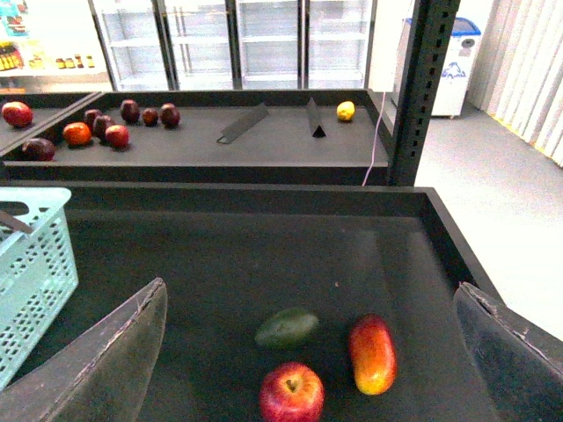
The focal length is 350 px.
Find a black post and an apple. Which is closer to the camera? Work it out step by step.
Black post: pixel (422, 88), depth ≈ 68.2 cm
Apple: pixel (290, 392), depth ≈ 41.3 cm
Compare the depths: 41.3 < 68.2
Answer: apple
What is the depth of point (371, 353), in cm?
46.7
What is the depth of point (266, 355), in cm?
52.0
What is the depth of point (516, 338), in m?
0.076
